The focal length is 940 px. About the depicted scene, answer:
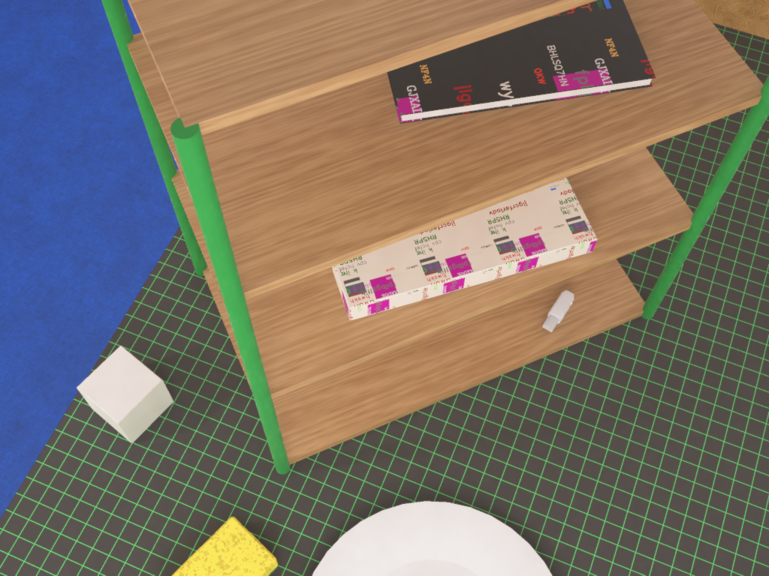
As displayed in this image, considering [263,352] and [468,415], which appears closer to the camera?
[263,352]

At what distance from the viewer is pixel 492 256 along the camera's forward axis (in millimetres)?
835

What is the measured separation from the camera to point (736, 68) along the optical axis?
0.73 meters

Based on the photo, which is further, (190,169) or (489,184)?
(489,184)

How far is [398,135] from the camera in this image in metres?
0.70

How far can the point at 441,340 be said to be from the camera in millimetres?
1024

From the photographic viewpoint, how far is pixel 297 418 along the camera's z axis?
0.98m

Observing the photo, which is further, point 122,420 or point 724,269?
point 724,269

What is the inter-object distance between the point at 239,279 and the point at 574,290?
539mm

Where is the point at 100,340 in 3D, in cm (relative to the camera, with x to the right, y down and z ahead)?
(-58.8, 11.0, 194.5)

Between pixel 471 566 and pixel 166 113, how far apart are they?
1.694ft

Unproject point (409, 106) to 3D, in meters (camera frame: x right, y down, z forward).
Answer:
(0.019, -0.135, 0.700)

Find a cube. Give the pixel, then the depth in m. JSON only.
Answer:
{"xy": [125, 394], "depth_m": 0.938}

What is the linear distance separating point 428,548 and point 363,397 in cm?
17.0

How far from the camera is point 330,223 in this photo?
2.175ft

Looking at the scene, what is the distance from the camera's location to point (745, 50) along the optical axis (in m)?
1.24

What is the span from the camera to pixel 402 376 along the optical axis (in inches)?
39.52

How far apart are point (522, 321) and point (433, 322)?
0.23m
